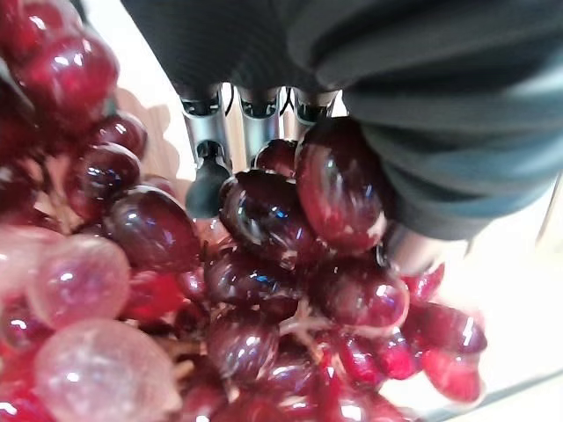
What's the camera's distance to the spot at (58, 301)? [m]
0.064 m.

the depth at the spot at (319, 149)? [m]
0.063 m.

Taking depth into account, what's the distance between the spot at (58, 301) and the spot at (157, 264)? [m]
0.023 m.

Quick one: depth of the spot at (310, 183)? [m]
0.064 m.

